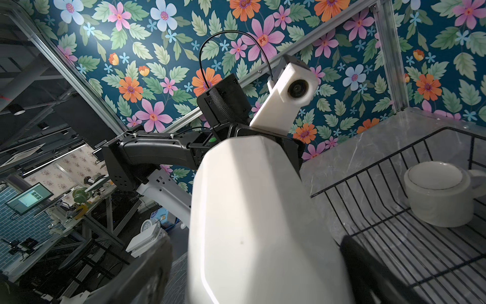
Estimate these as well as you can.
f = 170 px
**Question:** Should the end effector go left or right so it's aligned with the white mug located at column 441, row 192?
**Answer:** Right for the white mug located at column 441, row 192.

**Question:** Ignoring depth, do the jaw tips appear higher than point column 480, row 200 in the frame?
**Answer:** No.

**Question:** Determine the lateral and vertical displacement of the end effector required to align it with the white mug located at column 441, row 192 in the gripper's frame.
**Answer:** You'd move 31.2 cm to the right and 9.9 cm down.

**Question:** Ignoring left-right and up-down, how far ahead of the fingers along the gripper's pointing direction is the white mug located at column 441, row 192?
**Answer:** 16.0 cm.

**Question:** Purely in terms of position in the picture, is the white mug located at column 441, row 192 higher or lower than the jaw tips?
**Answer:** In the picture, the white mug located at column 441, row 192 appears higher than the jaw tips.

